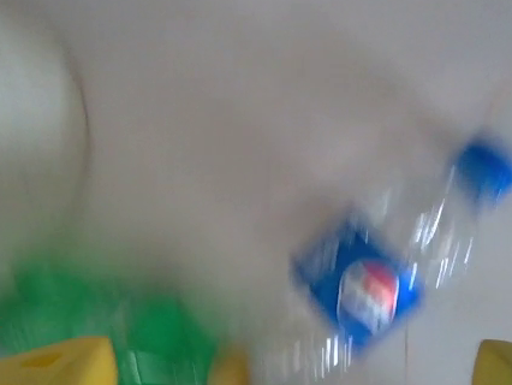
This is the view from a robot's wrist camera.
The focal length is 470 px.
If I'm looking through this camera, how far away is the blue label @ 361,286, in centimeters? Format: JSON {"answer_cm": 20.7}
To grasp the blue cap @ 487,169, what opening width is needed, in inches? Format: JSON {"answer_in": 1.2}
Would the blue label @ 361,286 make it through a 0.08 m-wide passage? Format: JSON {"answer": true}
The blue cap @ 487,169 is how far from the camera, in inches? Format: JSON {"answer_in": 9.3}
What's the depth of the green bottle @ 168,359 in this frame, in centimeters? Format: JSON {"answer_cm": 24.5}
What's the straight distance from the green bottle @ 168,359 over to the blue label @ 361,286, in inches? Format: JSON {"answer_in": 4.4}
